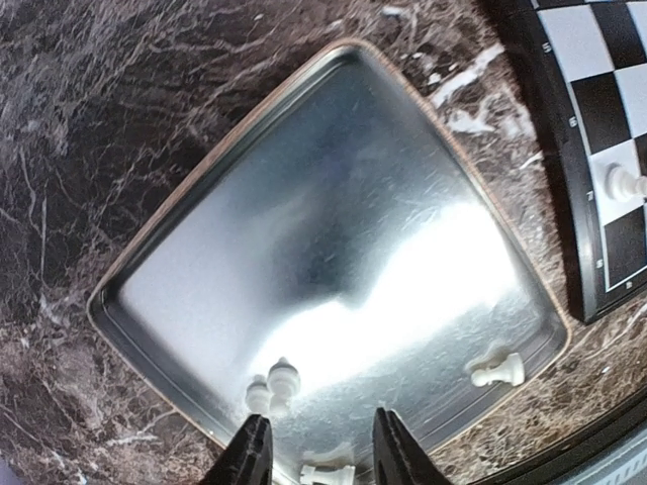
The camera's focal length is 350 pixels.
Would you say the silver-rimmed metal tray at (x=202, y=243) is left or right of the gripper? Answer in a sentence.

In the photo, the silver-rimmed metal tray at (x=202, y=243) is found to the left of the gripper.

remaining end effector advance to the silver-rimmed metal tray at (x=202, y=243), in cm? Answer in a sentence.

In the pointing direction, the distance still to close between the jaws and the silver-rimmed metal tray at (x=202, y=243) is 6.5 centimeters.

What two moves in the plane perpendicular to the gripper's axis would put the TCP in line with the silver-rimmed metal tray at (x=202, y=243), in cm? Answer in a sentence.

In gripper coordinates, pointing the fingers straight at the silver-rimmed metal tray at (x=202, y=243) calls for a shift of 5.0 centimeters left and 3.0 centimeters up.

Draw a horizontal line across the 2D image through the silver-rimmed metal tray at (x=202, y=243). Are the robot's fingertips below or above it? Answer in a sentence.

The robot's fingertips appear below the silver-rimmed metal tray at (x=202, y=243) in the 2D image.

